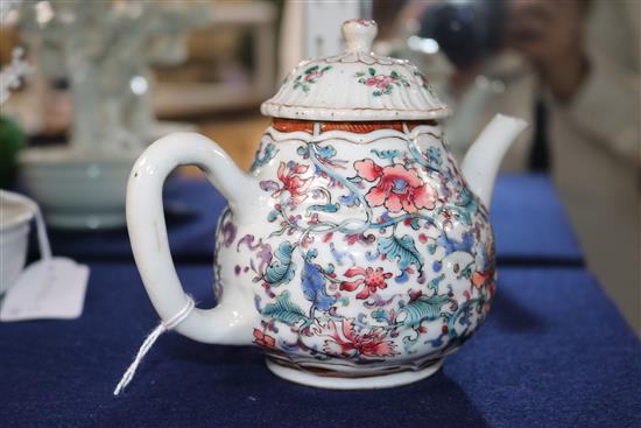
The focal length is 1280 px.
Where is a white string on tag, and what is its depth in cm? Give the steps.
Pixel: (152, 342)
Edges: (113, 393), (191, 299)
Size in pixels = sqrt((191 - 113)^2 + (393 - 299)^2) = 122 px
True size ≈ 5.8 cm
Depth = focal length * true size / size in pixels = 1280 * 5.8 / 122 = 60.9 cm
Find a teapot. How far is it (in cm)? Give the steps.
Pixel: (337, 225)
Edges: (148, 292), (522, 127)
Size in pixels = sqrt((522 - 148)^2 + (292 - 127)^2) = 409 px
True size ≈ 19.1 cm
Depth = focal length * true size / size in pixels = 1280 * 19.1 / 409 = 59.8 cm
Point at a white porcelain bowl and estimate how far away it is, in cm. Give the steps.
Pixel: (77, 187)
Edges: (20, 172), (124, 198)
Size in pixels = sqrt((124 - 20)^2 + (198 - 172)^2) = 107 px
True size ≈ 7.9 cm
Depth = focal length * true size / size in pixels = 1280 * 7.9 / 107 = 94.5 cm
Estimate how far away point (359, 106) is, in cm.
60.0
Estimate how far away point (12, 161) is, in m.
1.033
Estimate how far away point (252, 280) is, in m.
0.596
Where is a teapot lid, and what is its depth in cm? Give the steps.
Pixel: (356, 86)
Edges: (262, 103), (430, 86)
Size in pixels = sqrt((430 - 262)^2 + (103 - 86)^2) = 169 px
True size ≈ 8.0 cm
Depth = focal length * true size / size in pixels = 1280 * 8.0 / 169 = 60.6 cm
